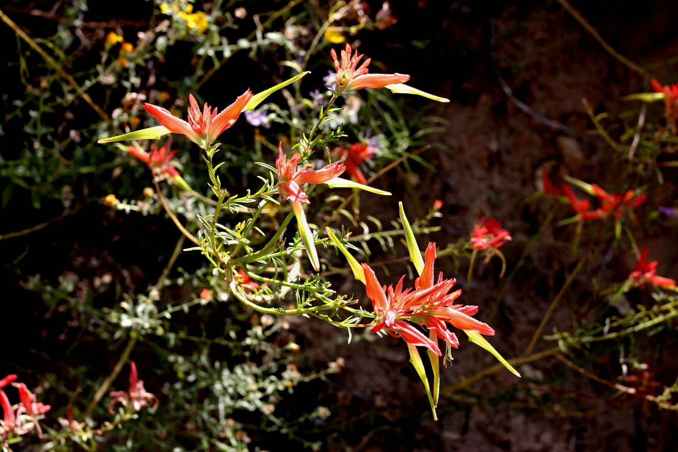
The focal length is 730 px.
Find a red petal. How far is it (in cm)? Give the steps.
Pixel: (376, 81)
Endpoints: (349, 83), (408, 77)
Apparent size = sqrt((408 - 349)^2 + (83 - 77)^2) = 59 px
Real size: about 1.5 cm
Depth = focal length * real size / apparent size = 730 * 1.5 / 59 = 18.6 cm
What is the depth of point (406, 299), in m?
0.186
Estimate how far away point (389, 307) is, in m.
0.187
